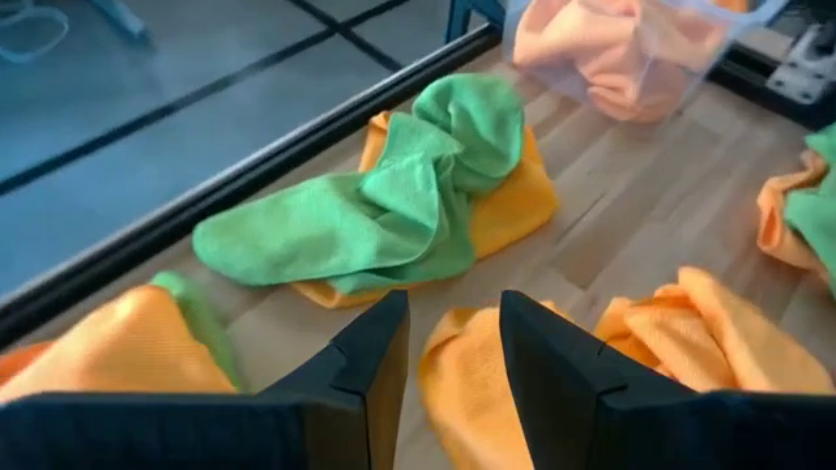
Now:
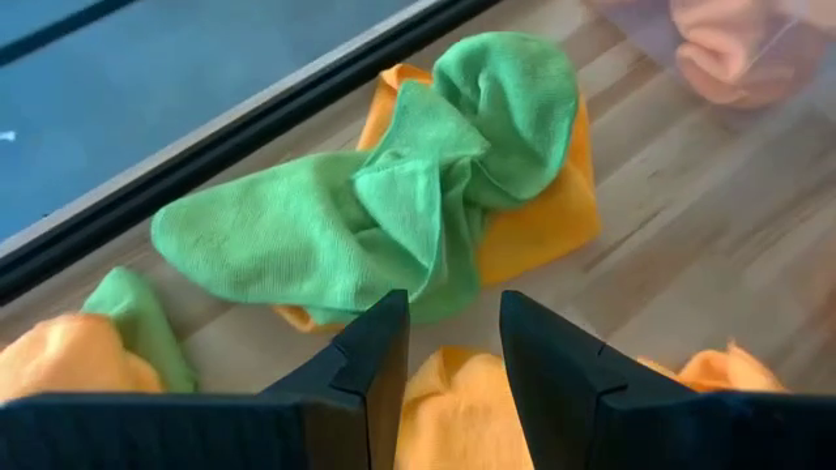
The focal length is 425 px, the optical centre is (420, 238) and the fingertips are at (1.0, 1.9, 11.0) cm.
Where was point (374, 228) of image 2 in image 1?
[384, 214]
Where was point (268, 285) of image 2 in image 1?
[300, 264]
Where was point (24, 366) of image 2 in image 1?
[97, 330]
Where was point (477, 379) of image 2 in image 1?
[487, 321]
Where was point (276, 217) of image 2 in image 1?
[302, 215]
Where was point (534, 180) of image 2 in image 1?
[503, 166]
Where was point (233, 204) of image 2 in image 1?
[263, 213]
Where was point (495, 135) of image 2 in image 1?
[467, 142]
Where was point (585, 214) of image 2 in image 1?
[545, 193]
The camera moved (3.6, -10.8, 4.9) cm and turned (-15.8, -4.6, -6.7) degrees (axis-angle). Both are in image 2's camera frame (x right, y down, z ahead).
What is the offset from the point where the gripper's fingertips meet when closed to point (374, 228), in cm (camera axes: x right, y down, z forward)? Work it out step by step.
In image 1: (384, 214)
Lens distortion: small
With the camera's turn undone = (384, 214) rotated by (15.8, 4.6, 6.7) degrees = (428, 90)
Disparity in y = 90 − 228 = -138 px
Pixels from centre = 90 − 238 = -148 px
Depth = (focal length × move down − pixels from centre × move ahead) ÷ disparity = (425 × (-10.8) − (-148) × 4.9) ÷ (-138) = (-4590 − (-725.2)) ÷ (-138) = -3864.8 ÷ (-138) = 28.0 cm
Right of the camera = (x − centre x) × depth ÷ focal length = (374 − 420) × 28.0 ÷ 425 = -3.0 cm
Down from the camera = (y − centre y) × depth ÷ focal length = (228 − 238) × 28.0 ÷ 425 = -0.7 cm
Offset = (right, down, depth) − fingertips = (-3.0, -0.7, 28.0) − (1.0, 1.9, 11.0) = (-4.0, -2.6, 17.0) cm
Between the fingers? no
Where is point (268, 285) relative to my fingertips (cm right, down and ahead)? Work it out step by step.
In image 1: (300, 264)
Lens distortion: small
With the camera's turn undone = (300, 264) rotated by (15.8, 4.6, 6.7) degrees = (338, 134)
Disparity in y = 134 − 285 = -151 px
Pixels from centre = 134 − 238 = -104 px
Depth = (focal length × move down − pixels from centre × move ahead) ÷ disparity = (425 × (-10.8) − (-104) × 4.9) ÷ (-151) = (-4590 − (-509.6)) ÷ (-151) = -4080.4 ÷ (-151) = 27.0 cm
Right of the camera = (x − centre x) × depth ÷ focal length = (268 − 420) × 27.0 ÷ 425 = -9.7 cm
Down from the camera = (y − centre y) × depth ÷ focal length = (285 − 238) × 27.0 ÷ 425 = 3.0 cm
Offset = (right, down, depth) − fingertips = (-9.7, 3.0, 27.0) − (1.0, 1.9, 11.0) = (-10.7, 1.1, 16.0) cm
Between the fingers? no
